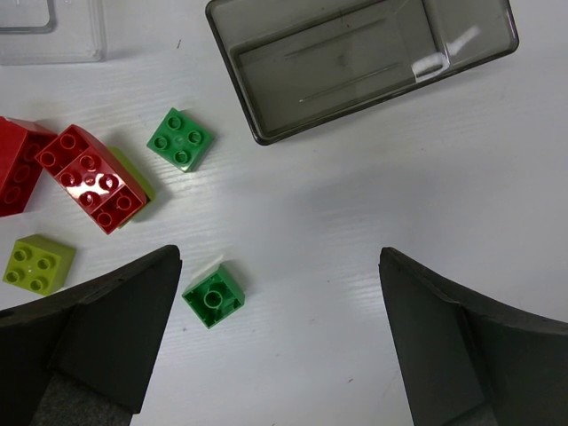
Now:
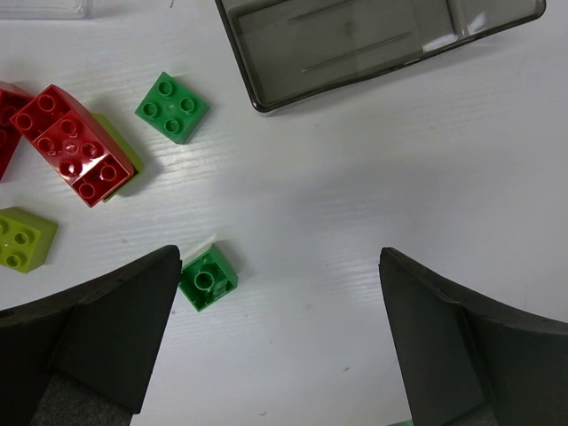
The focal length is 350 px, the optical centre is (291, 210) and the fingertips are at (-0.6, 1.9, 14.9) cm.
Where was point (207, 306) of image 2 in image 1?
[216, 323]
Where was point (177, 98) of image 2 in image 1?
[185, 131]
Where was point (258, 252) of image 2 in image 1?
[263, 270]
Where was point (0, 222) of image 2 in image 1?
[25, 249]
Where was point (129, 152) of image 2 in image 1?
[141, 181]
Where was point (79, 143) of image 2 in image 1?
[97, 176]
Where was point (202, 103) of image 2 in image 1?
[208, 134]
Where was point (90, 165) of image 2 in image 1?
[107, 196]
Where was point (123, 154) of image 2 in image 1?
[137, 184]
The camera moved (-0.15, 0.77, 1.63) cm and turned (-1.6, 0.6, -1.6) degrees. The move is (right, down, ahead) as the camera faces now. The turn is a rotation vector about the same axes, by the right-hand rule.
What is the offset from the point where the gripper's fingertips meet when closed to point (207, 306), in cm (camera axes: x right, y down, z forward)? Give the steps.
Same point in image 1: (216, 323)
Lens distortion: small
With the camera's turn undone = (216, 323) rotated by (1.6, -0.6, 1.6) degrees = (210, 310)
Parallax in y = 310 - 306 = 4 px, too small to triangulate
Depth by eye: about 23.2 cm
Right of the camera = (x - centre x) * depth / focal length = (207 - 291) * 23.2 / 350 = -5.6 cm
Down from the camera = (y - centre y) * depth / focal length = (306 - 210) * 23.2 / 350 = 6.4 cm
Offset = (right, down, depth) - fingertips = (-5.6, 6.4, 23.2) - (-0.6, 1.9, 14.9) = (-5.0, 4.5, 8.3) cm
Between the fingers? no
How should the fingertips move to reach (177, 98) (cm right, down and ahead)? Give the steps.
Same point in image 1: (185, 131)
Lens distortion: small
With the camera's turn undone = (185, 131) rotated by (1.6, -0.6, 1.6) degrees = (183, 117)
Parallax in y = 117 - 98 = 19 px
Pixels from centre = 117 - 210 = -93 px
Depth = (focal length * move down - pixels from centre * move ahead) / parallax = (350 * 0.77 - (-93) * 1.63) / 19 = (269.5 - (-151.59)) / 19 = 421.09 / 19 = 22.2 cm
Right of the camera = (x - centre x) * depth / focal length = (177 - 291) * 22.2 / 350 = -7.2 cm
Down from the camera = (y - centre y) * depth / focal length = (98 - 210) * 22.2 / 350 = -7.1 cm
Offset = (right, down, depth) - fingertips = (-7.2, -7.1, 22.2) - (-0.6, 1.9, 14.9) = (-6.6, -9.0, 7.3) cm
Between the fingers? no
